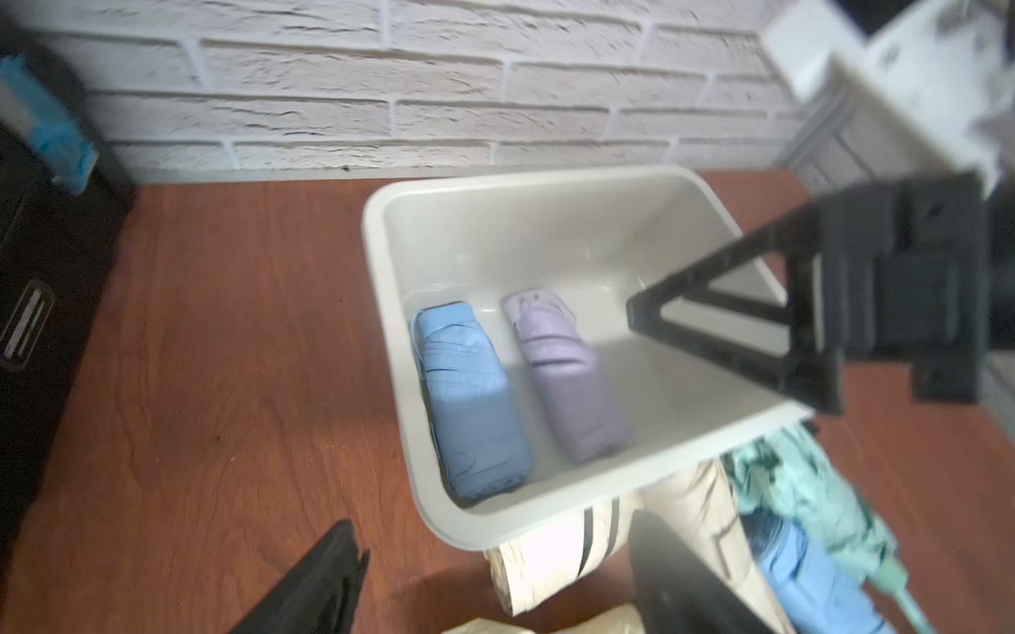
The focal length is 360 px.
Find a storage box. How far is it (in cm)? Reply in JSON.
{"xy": [590, 234], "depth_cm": 35.4}
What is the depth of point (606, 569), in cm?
29.3
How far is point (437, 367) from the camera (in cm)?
30.6
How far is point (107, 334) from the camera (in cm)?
30.3
